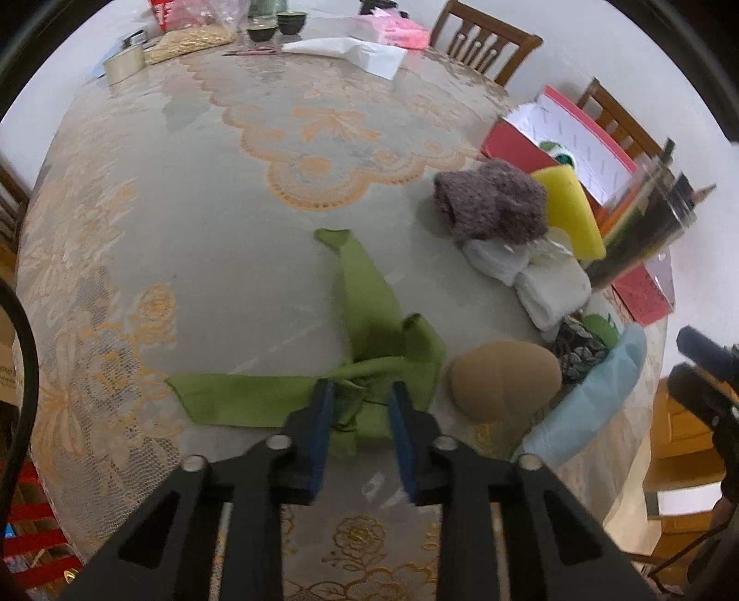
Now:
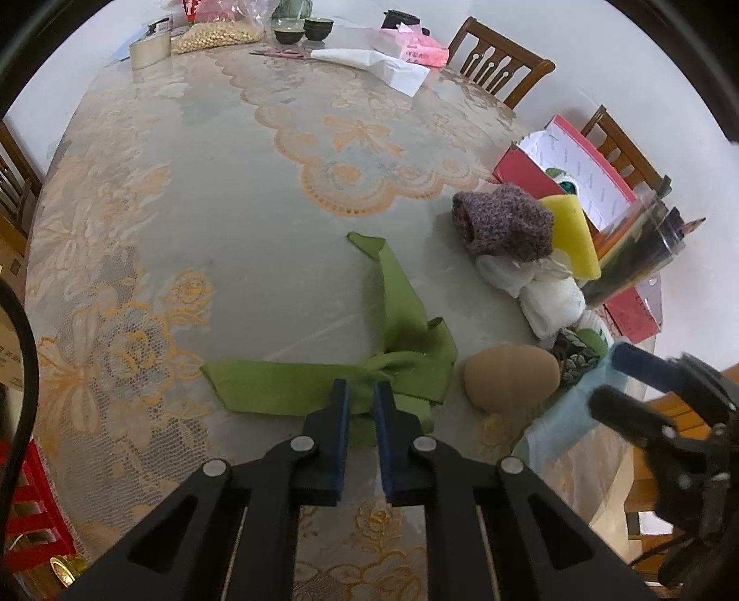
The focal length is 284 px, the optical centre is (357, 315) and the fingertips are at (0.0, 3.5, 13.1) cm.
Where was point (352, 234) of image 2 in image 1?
[321, 230]
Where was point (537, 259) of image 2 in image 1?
[531, 240]
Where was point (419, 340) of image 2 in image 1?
[395, 343]
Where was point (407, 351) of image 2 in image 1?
[379, 357]
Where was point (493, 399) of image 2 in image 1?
[484, 405]
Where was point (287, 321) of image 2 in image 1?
[251, 332]
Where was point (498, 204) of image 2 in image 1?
[481, 182]
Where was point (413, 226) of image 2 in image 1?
[391, 214]
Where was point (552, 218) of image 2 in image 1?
[544, 193]
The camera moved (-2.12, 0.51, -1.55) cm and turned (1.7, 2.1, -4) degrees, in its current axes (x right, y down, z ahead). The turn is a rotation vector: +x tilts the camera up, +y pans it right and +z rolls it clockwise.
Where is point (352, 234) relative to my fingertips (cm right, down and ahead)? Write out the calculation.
In image 1: (321, 230)
Lens distortion: small
Without the rotation = (321, 230) rotated by (-1.7, -2.1, 4) degrees = (316, 236)
Disparity in x = 316 - 352 = -36 px
Pixels from centre = 316 - 357 = -41 px
Depth = (focal length × move right - pixels from centre × move ahead) / disparity = (284 × (-2.12) - (-41) × (-1.55)) / (-36) = (-602.08 - 63.55) / (-36) = -665.63 / (-36) = 18.5 cm
Right of the camera ≈ -0.3 cm
Down from the camera ≈ -5.5 cm
From the fingertips = (right, down, depth) - fingertips = (-0.3, -5.5, 18.5) - (0.0, 3.5, 13.1) = (-0.3, -9.0, 5.4) cm
Between the fingers? no
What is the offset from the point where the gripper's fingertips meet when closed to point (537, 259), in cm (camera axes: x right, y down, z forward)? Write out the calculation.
In image 1: (531, 240)
Lens distortion: too large to triangulate
Depth by eye ≈ 16.3 cm
Right of the camera ≈ 12.3 cm
Down from the camera ≈ -3.9 cm
From the fingertips = (right, down, depth) - fingertips = (12.3, -3.9, 16.3) - (0.0, 3.5, 13.1) = (12.3, -7.4, 3.2) cm
Between the fingers? no
